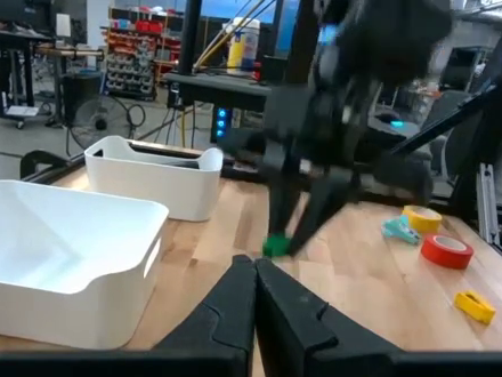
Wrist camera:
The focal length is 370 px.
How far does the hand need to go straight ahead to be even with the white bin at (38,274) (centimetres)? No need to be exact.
Roughly 23cm.

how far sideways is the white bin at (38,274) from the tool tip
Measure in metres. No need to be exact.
0.20m left.

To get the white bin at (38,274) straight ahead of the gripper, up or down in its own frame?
Down.

